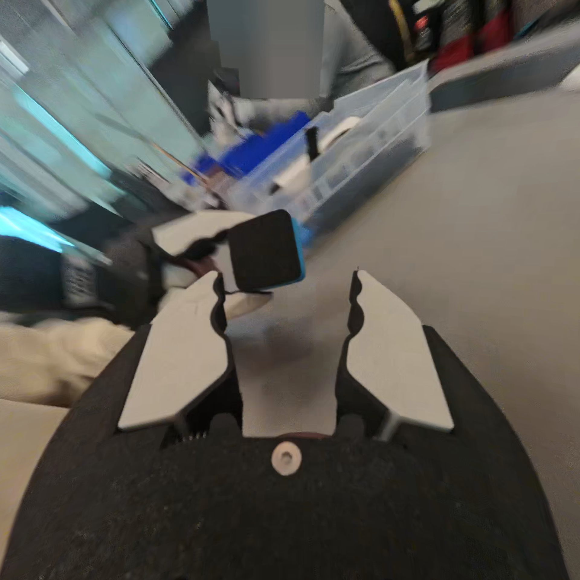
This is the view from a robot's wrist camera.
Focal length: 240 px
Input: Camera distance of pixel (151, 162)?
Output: roughly 4344 mm
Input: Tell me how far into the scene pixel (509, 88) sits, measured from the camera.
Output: roughly 349 mm
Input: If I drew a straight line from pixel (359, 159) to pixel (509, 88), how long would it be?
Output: roughly 248 mm
